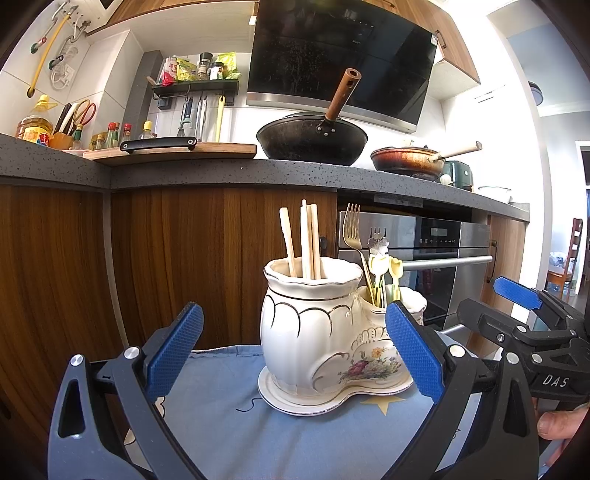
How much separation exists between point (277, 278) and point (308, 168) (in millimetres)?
273

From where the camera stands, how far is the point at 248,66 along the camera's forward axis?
0.827 m

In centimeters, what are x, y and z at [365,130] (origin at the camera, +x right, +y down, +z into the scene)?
(37.8, -57.0, 102.1)

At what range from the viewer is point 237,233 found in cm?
40.7

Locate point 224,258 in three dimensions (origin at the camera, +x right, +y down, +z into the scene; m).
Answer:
(-0.125, 0.030, 0.408)

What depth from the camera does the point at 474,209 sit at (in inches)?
23.29

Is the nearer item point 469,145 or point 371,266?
point 371,266

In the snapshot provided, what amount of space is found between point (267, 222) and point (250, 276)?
0.107 m

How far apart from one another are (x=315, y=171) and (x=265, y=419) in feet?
1.239

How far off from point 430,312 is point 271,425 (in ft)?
1.813

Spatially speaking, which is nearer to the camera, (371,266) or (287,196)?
(371,266)

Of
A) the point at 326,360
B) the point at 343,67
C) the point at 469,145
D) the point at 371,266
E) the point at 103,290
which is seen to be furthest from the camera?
the point at 343,67

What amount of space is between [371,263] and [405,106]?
3.589 feet

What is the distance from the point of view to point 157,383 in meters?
0.061

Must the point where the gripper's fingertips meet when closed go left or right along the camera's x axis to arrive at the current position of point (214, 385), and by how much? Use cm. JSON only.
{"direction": "left", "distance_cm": 8.7}

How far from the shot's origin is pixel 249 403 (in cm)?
19.0

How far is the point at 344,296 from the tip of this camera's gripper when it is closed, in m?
0.056

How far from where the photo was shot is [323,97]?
2.865 ft

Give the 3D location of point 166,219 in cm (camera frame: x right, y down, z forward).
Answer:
(-23.4, -4.2, 37.7)

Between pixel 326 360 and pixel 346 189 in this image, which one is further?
pixel 346 189

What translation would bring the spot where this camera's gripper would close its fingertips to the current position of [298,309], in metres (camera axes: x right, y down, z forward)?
(0.005, 0.016, 0.033)

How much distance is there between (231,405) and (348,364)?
127 millimetres

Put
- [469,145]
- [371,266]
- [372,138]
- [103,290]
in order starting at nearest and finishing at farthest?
[371,266]
[103,290]
[469,145]
[372,138]

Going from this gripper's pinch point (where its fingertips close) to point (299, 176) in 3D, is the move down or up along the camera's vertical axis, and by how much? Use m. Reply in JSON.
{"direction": "up", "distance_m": 0.150}

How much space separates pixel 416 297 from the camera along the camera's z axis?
0.214 m

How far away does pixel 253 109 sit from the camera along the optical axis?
903 mm

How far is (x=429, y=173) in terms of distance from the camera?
0.714 meters
